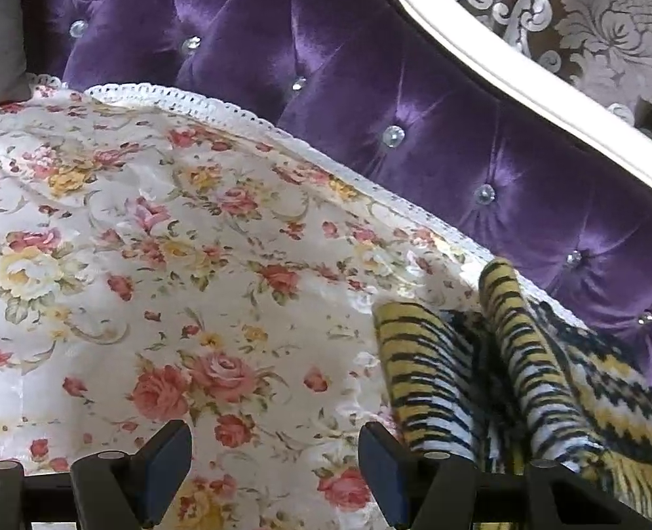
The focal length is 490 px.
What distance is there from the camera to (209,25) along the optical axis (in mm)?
374

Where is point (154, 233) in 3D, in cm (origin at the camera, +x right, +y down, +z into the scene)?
(-9.4, -1.9, 25.6)

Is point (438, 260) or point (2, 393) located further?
point (438, 260)

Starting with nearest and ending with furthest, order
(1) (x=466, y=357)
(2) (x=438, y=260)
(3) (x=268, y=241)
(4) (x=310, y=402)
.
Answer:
(4) (x=310, y=402), (1) (x=466, y=357), (3) (x=268, y=241), (2) (x=438, y=260)

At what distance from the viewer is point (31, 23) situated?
33.6 centimetres

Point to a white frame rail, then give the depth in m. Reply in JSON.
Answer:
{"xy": [510, 52], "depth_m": 0.383}

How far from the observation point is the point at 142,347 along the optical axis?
0.198 m

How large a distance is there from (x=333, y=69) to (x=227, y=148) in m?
0.120

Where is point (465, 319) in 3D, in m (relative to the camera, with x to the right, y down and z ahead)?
(0.093, 0.034, 0.311)

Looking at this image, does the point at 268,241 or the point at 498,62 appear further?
the point at 498,62

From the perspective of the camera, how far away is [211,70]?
394 millimetres

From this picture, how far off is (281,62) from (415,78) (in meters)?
0.113

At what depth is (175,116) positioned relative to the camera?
14.55 inches

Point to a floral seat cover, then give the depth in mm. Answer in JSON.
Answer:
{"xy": [34, 277], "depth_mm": 194}

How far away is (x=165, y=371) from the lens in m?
0.194

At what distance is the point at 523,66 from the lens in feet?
1.254

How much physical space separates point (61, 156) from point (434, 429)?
262mm

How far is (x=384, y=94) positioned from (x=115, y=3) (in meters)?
0.248

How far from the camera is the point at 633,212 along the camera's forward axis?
1.198 ft
